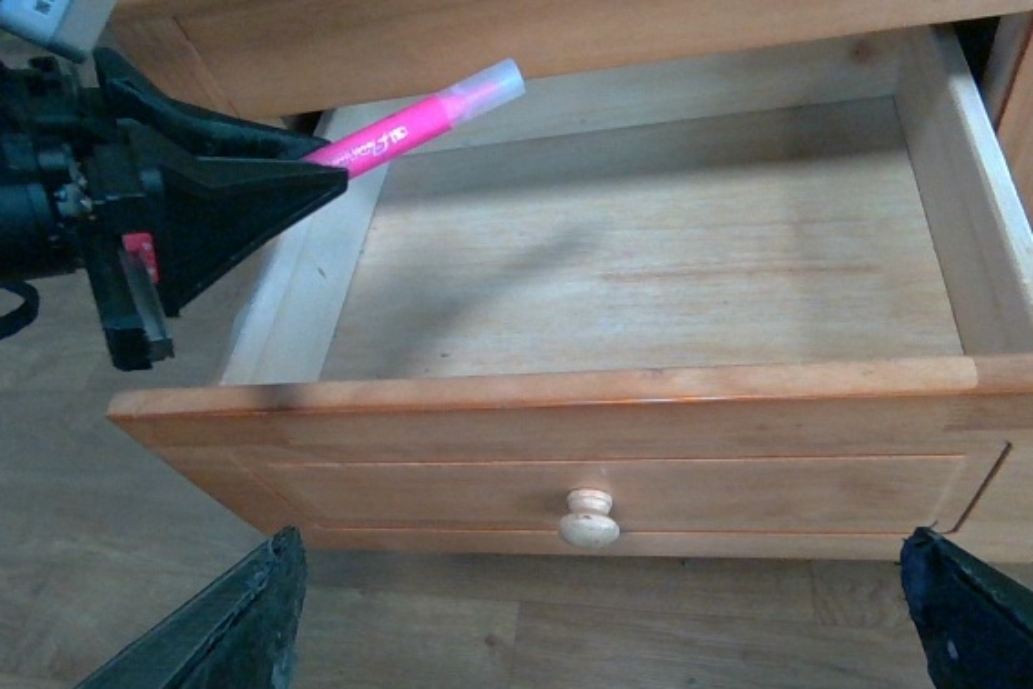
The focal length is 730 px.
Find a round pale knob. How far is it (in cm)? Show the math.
Position in the image: (587, 527)
Opposite edges: (589, 489), (589, 547)
Size in pixels = 547 - 489 = 58 px
True size ≈ 2.3 cm
Distance from the camera = focal length * true size / size in pixels = 730 * 2.3 / 58 = 28.9 cm
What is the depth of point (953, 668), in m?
0.09
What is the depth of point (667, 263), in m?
0.41
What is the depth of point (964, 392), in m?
0.21
